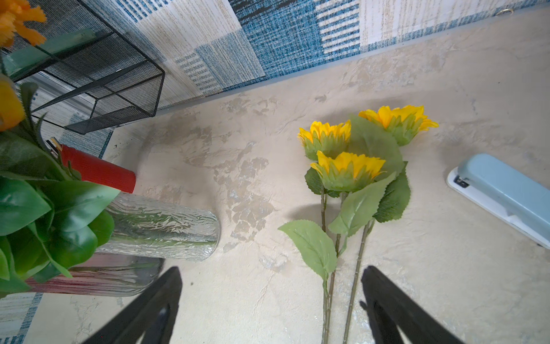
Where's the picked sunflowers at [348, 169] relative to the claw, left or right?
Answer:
right
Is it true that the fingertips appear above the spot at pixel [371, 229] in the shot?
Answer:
no
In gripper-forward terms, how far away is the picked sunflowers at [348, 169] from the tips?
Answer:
0.139 meters
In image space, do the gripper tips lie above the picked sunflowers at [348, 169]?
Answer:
no
